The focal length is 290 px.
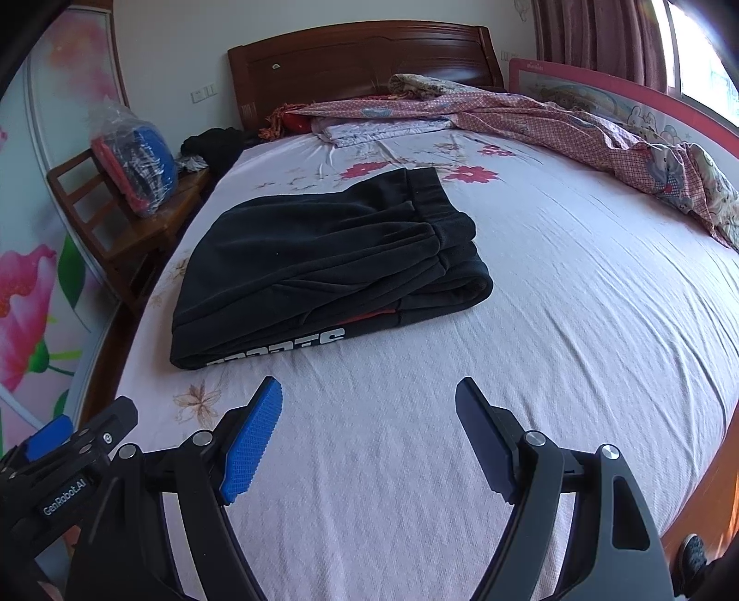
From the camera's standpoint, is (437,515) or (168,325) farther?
(168,325)

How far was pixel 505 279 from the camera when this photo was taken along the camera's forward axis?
27.1 centimetres

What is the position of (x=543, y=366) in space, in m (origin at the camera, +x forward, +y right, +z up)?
(0.196, 0.141, -0.046)

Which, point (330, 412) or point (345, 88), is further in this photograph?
point (345, 88)

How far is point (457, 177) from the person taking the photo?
48.0 cm

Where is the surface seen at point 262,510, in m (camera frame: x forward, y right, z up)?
(0.147, -0.072, -0.136)

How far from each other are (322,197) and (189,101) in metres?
1.79

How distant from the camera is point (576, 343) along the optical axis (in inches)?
7.99

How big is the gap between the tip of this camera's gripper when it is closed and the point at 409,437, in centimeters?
7.4

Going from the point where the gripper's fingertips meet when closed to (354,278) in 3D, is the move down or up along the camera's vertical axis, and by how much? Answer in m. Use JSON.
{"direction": "up", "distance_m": 0.059}

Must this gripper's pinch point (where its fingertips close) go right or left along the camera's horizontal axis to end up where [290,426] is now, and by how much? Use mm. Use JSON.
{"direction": "left", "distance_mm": 59}

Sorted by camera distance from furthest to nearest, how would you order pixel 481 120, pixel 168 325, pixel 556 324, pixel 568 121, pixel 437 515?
pixel 481 120 > pixel 568 121 > pixel 168 325 > pixel 556 324 > pixel 437 515

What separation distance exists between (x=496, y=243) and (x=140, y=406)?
1.451ft

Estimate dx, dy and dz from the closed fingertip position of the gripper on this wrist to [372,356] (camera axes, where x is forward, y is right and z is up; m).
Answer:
(0.099, 0.001, -0.002)

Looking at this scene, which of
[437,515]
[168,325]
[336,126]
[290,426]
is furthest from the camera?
[336,126]

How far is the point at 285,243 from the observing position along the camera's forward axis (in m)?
0.26

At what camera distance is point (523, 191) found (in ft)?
1.38

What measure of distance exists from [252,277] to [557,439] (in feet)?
0.92

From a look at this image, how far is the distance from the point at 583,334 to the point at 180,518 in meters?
0.38

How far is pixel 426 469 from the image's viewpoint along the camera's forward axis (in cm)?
16.1

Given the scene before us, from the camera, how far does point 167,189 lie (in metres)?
0.88

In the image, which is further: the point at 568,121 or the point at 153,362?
the point at 568,121

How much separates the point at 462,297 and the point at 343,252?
11.1cm

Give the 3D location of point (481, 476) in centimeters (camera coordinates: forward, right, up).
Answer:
(15.1, 7.3, -10.8)

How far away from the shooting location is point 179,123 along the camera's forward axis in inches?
48.13

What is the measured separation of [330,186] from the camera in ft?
1.68

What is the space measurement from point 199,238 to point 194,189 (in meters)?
0.69
